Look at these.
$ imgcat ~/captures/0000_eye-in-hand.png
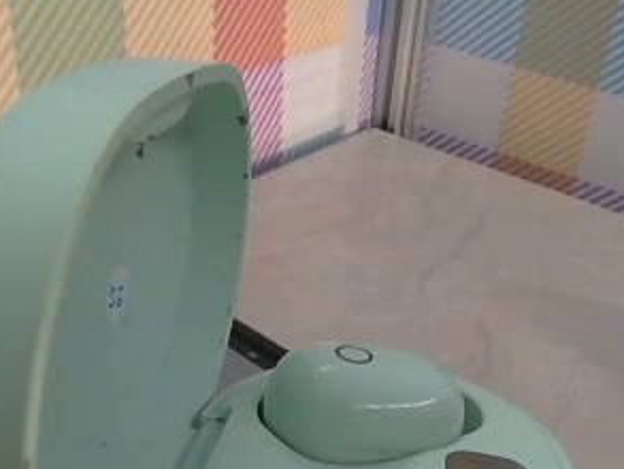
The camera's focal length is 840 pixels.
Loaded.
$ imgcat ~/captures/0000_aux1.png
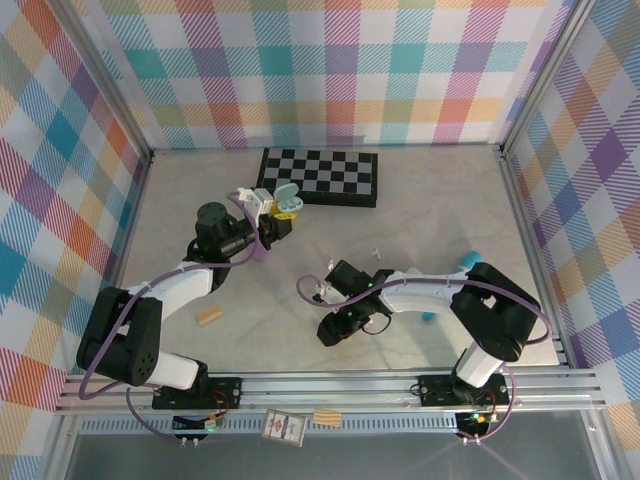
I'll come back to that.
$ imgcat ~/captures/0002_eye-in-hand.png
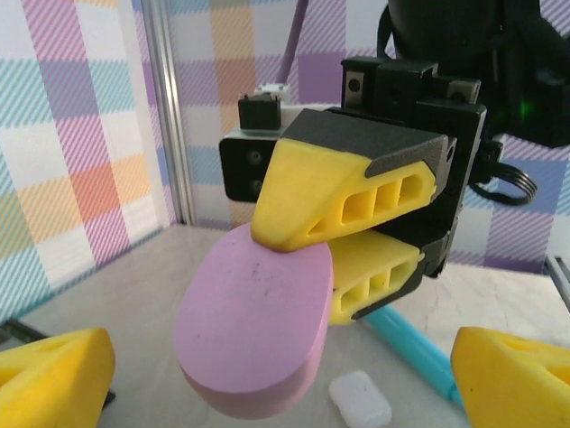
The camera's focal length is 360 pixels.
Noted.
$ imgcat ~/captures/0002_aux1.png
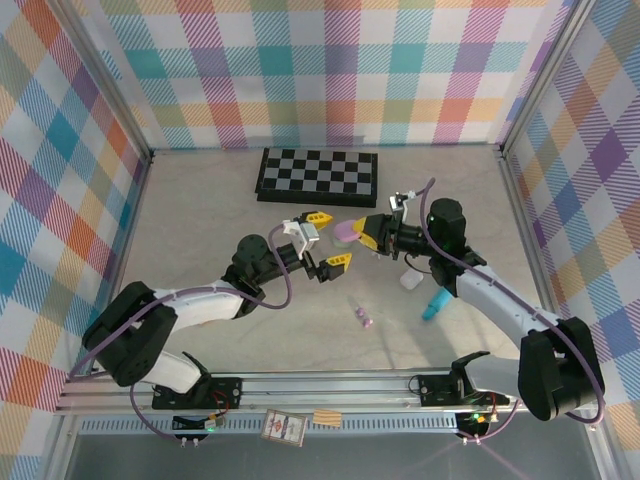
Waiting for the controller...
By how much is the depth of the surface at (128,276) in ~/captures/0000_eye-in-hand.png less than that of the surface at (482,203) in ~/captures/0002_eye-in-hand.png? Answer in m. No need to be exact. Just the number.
0.53

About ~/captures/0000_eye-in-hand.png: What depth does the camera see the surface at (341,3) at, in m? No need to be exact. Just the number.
0.79

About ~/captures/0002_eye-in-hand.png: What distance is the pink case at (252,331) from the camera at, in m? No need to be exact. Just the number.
0.09

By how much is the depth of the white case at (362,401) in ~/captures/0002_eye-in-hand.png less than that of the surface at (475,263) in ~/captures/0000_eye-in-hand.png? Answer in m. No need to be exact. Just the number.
0.28

